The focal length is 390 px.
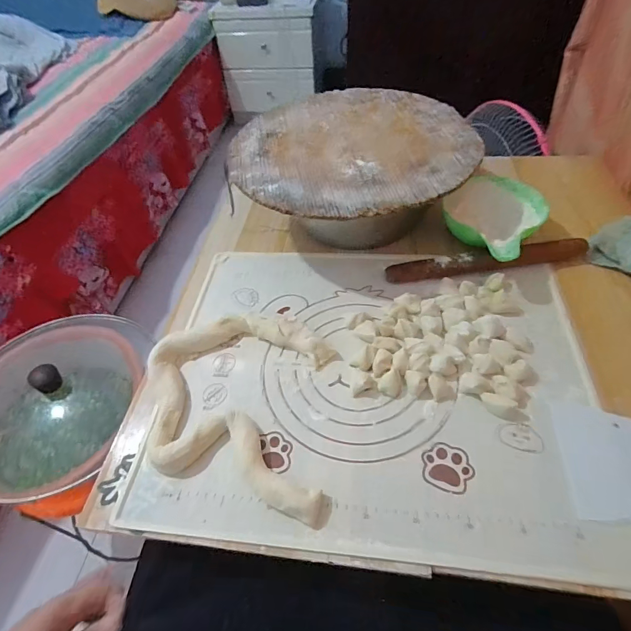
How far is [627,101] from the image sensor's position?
2.074 ft

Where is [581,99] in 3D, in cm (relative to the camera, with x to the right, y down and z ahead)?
(52.6, -42.8, 76.3)

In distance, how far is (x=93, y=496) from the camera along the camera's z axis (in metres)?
0.408

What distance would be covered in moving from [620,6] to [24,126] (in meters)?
1.389

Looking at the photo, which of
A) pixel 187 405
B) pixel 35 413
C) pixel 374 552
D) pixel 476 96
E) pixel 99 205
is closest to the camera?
pixel 374 552

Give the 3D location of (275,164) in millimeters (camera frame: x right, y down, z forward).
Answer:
(-57, -215, 551)

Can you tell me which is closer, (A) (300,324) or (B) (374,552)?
(B) (374,552)

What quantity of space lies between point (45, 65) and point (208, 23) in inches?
28.10

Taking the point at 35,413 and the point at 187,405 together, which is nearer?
the point at 187,405

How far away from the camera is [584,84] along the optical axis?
0.749 m

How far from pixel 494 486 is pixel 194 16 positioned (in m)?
2.065

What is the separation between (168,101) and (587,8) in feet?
4.231

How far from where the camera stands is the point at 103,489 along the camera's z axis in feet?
1.350

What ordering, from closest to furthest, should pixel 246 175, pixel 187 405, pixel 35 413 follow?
1. pixel 187 405
2. pixel 246 175
3. pixel 35 413

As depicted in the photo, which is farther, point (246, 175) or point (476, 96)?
point (476, 96)

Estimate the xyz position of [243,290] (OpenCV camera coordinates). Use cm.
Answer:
(-10.9, -3.7, 58.2)

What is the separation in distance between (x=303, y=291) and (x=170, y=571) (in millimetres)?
366

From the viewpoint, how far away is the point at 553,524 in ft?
1.170

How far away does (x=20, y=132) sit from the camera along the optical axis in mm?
1052

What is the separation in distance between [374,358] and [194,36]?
1.701 metres

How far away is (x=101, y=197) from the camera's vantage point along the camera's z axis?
3.708ft

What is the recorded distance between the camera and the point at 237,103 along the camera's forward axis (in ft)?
6.263

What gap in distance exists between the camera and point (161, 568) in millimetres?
384
